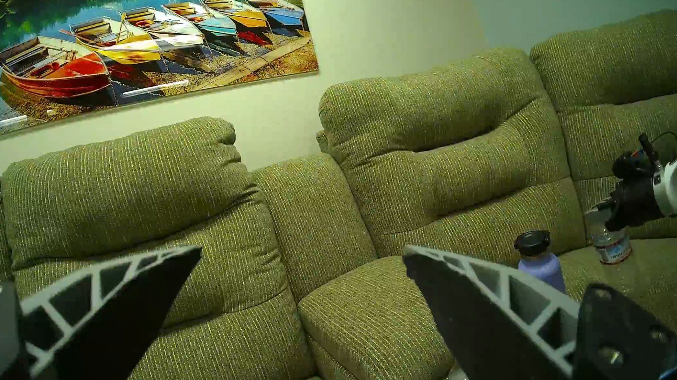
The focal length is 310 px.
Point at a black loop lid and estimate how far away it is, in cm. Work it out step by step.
Position in the image: (531, 243)
Edges: (514, 245), (550, 240)
Apparent size = sqrt((550 - 514)**2 + (245 - 240)**2) = 36 px
Physical size ~ 6.0 cm
Distance from the camera = focal length * physical size / apparent size = 310 * 6.0 / 36 = 51.7 cm
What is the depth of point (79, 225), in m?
0.601
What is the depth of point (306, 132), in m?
1.256
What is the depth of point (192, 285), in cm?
64.0
